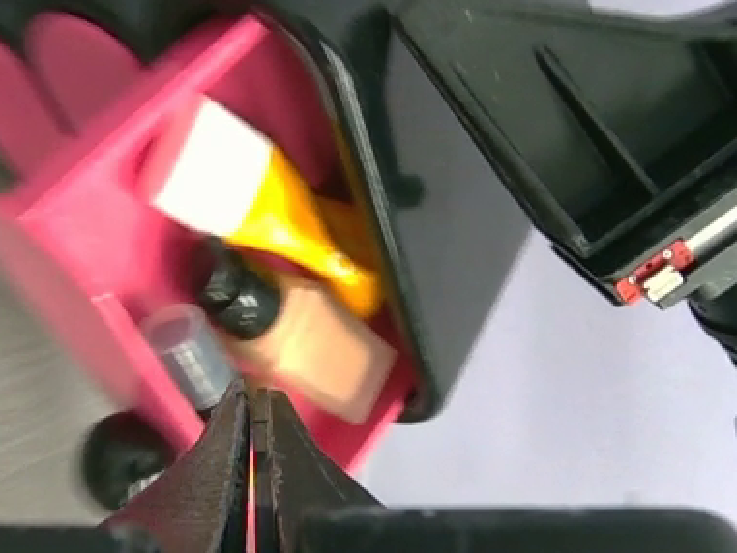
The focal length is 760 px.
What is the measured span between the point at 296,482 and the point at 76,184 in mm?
110

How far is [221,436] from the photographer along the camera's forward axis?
11.2 cm

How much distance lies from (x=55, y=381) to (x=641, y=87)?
0.281m

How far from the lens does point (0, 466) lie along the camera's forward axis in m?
0.330

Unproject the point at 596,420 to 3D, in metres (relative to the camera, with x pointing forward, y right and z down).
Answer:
(0.630, 0.181, 0.116)

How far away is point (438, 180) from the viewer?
0.827ft

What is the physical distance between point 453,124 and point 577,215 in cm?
6.0

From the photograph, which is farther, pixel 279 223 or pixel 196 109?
pixel 279 223

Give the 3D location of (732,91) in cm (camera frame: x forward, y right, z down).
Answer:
(20.8, 9.2, -4.7)

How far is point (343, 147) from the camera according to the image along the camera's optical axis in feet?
0.688

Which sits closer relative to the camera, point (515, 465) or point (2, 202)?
point (2, 202)

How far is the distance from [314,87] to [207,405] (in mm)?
96

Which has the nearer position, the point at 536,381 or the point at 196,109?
the point at 196,109

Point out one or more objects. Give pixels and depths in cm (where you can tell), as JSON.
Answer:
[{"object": "open pink drawer", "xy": [70, 186], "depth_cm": 17.2}, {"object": "clear cap", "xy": [176, 341]}, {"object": "beige foundation bottle", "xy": [327, 356], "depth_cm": 25.9}]

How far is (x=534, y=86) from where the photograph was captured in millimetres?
207

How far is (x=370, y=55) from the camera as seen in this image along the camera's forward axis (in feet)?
0.673

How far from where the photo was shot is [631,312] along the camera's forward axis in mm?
600

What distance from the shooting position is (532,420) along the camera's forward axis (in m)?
0.658
